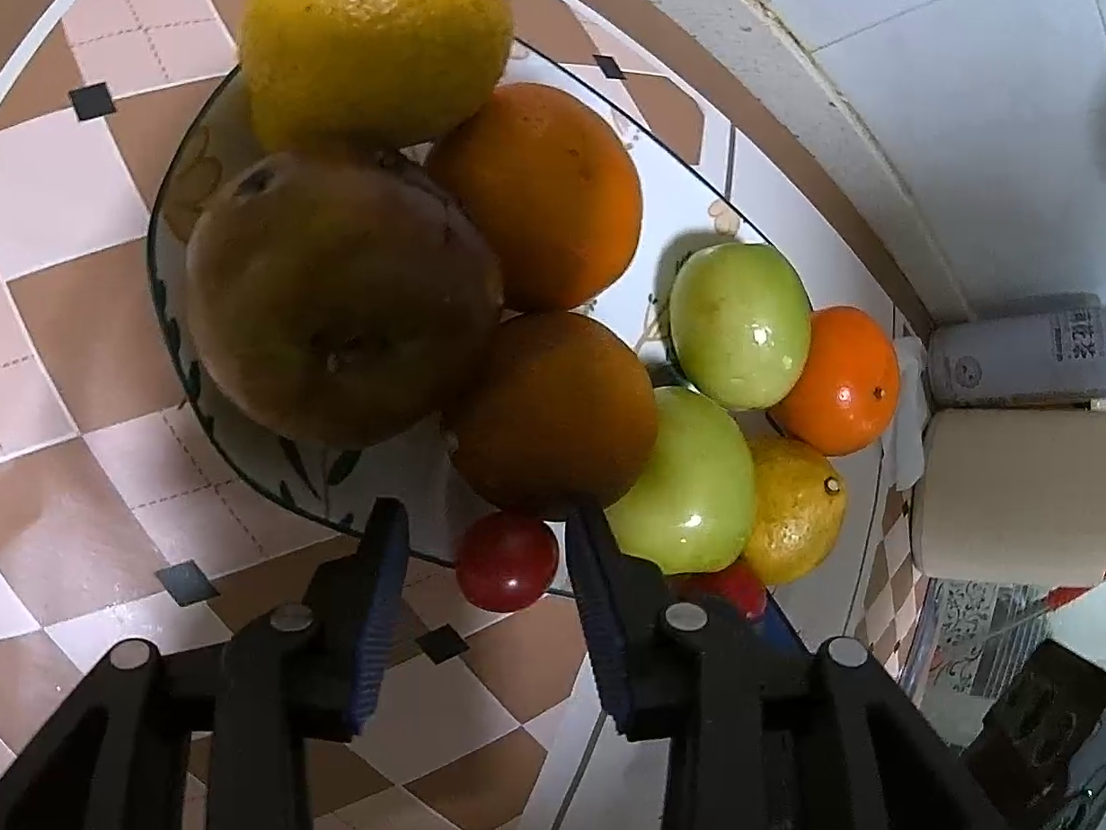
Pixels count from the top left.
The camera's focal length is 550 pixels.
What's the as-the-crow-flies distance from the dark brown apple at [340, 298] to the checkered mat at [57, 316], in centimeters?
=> That's roughly 9.9cm.
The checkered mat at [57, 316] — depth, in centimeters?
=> It's 11.8cm away.
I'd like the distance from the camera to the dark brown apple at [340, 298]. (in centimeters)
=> 8.7cm.
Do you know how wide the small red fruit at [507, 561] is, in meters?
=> I'd say 0.024m.
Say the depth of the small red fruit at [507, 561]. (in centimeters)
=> Around 12.1cm.
